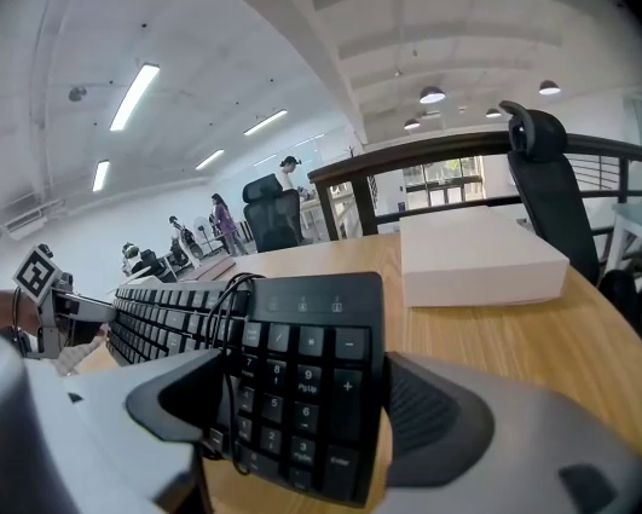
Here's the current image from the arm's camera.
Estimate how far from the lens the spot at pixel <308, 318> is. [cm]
Estimated at 10.3 centimetres.
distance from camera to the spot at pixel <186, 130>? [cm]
It's 333.6 centimetres away.
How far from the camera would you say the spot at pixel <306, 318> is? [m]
Maybe 0.103 metres.
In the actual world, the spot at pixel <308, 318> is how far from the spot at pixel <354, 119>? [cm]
Straight line: 435.2 centimetres.
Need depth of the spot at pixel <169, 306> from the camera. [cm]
Roughly 13.1 centimetres.
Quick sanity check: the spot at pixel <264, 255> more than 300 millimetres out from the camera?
yes
